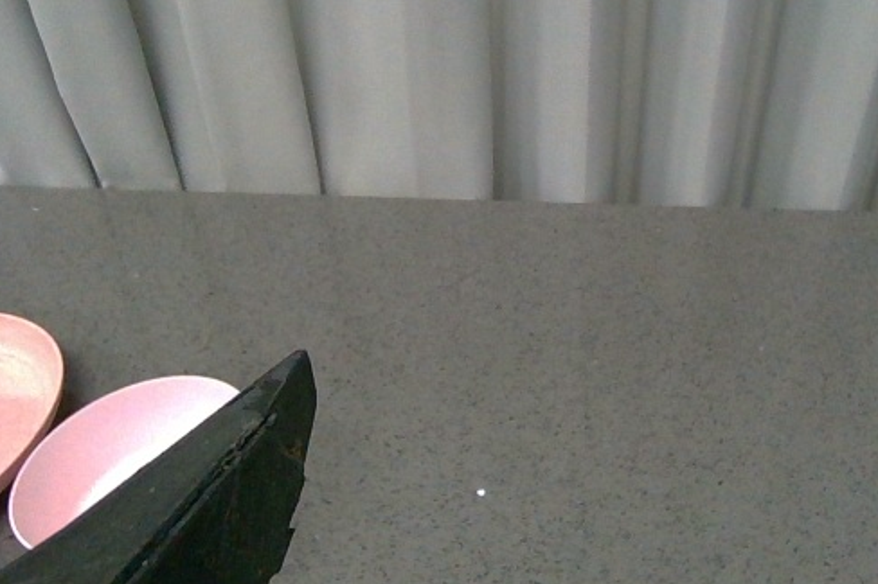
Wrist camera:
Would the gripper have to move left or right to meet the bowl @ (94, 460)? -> Left
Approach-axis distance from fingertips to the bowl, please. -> Approx. 8.0 inches
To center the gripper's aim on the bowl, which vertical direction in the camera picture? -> Down
